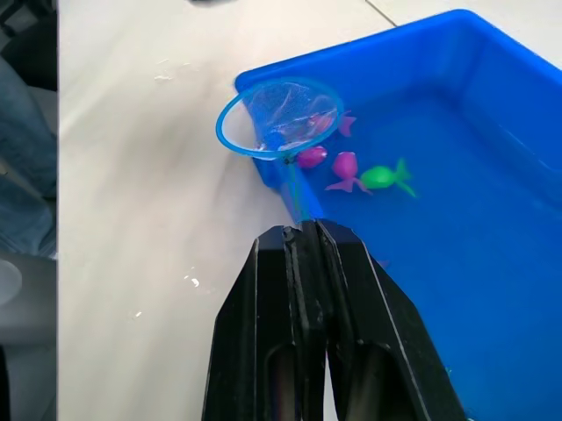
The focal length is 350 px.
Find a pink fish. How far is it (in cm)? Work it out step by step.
Pixel: (344, 167)
Edge pixels: (348, 191), (352, 153)
Apparent size = sqrt((352 - 348)**2 + (191 - 153)**2) = 38 px
Real size ~ 2.8 cm
Distance = focal length * real size / apparent size = 350 * 2.8 / 38 = 25.8 cm
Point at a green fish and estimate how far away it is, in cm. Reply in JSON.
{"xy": [379, 177], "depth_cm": 23.8}
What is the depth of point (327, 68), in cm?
24.8
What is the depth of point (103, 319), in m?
0.231
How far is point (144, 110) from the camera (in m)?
0.354
